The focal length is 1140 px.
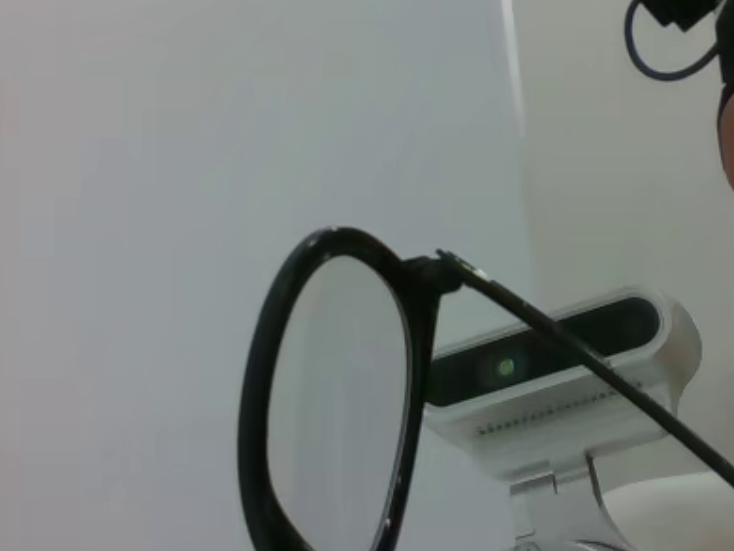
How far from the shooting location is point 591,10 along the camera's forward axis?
6.364 ft

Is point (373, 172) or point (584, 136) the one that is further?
point (584, 136)

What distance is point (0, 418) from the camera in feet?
2.717

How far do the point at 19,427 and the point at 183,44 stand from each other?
0.974 feet

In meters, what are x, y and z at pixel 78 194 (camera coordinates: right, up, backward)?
(-0.207, 0.058, -0.841)

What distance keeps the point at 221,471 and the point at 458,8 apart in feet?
1.182

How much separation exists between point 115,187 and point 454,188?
9.64 inches

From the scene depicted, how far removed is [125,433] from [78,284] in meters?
0.112

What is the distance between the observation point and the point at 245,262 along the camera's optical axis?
31.82 inches

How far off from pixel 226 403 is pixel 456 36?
0.300 m

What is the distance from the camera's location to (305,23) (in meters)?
0.823

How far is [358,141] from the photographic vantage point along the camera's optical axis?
2.636 feet

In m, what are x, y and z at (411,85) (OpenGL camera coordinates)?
(0.031, 0.133, -0.801)

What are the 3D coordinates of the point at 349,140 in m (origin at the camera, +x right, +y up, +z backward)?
(-0.012, 0.095, -0.805)

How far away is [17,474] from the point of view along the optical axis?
32.28 inches

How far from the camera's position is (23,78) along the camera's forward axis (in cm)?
86.1

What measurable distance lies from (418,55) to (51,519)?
16.21 inches

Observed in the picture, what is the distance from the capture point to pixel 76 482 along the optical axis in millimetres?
811

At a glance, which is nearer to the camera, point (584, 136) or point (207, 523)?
point (207, 523)

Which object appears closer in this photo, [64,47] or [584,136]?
[64,47]

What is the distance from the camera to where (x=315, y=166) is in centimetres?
80.7
